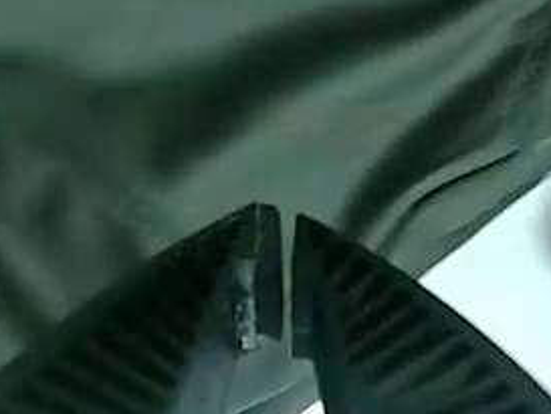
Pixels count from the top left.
What is the Euclidean distance between the point at (x=449, y=188) and the point at (x=481, y=53) (centimeters)? Reply in plain English.
The point at (x=481, y=53) lies at a distance from the point at (x=449, y=188) of about 2.8 centimeters.
Which of these is closer to the viewer: the point at (x=467, y=340) or the point at (x=99, y=249)? Reply in plain English.
Measured from the camera, the closer of the point at (x=467, y=340) and the point at (x=99, y=249) is the point at (x=467, y=340).
How much depth separates the point at (x=79, y=384) from the point at (x=481, y=53) (centimeters)? Reply in plain English.
From the camera, the point at (x=481, y=53) is more distant than the point at (x=79, y=384) by 7.3 centimeters.
What's the camera's distance to the point at (x=449, y=188) (centimeters)? Reply in plain English.
In this image, the depth of the point at (x=449, y=188) is roughly 18.2 centimeters.
